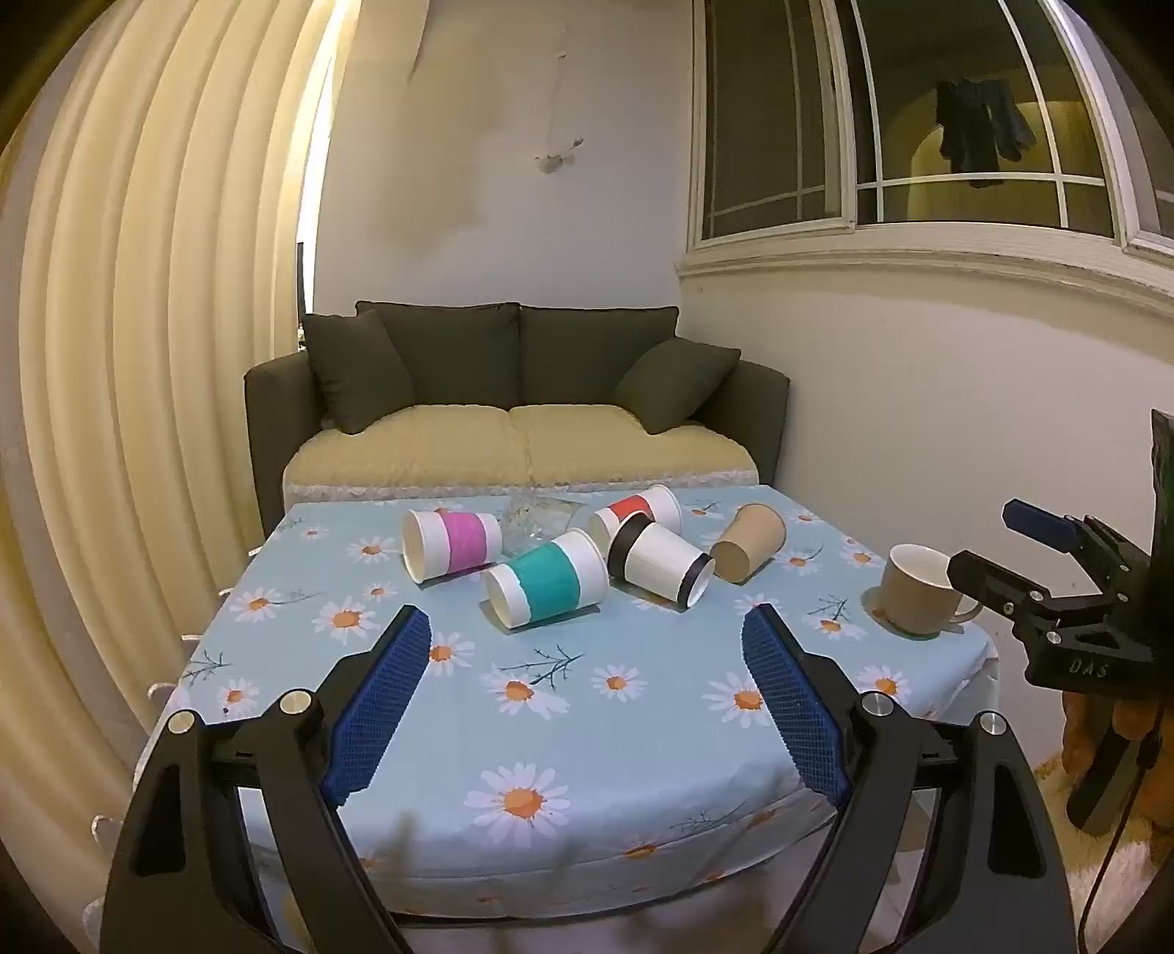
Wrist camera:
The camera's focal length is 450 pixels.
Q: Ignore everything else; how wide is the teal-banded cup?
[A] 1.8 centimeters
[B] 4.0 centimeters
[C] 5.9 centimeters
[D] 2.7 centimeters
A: C
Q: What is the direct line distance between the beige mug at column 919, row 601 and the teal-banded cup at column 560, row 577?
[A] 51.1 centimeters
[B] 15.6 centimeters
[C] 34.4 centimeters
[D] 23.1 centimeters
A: C
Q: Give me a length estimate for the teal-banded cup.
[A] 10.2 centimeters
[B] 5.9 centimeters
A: A
